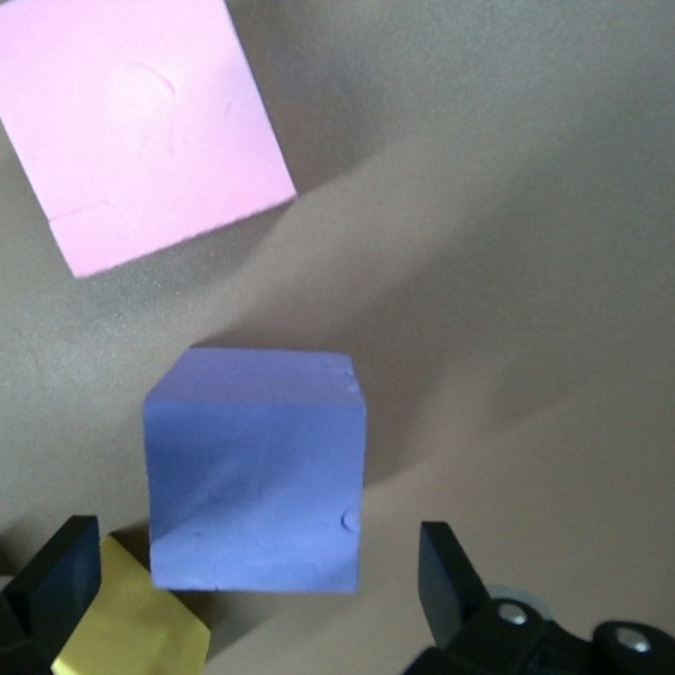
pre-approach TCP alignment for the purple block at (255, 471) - Left 0 mm and up 28 mm
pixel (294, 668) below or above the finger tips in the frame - Below
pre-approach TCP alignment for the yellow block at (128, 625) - Left 50 mm and down 43 mm
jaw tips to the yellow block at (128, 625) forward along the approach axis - 29 mm
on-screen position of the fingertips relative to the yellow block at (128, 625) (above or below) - Above
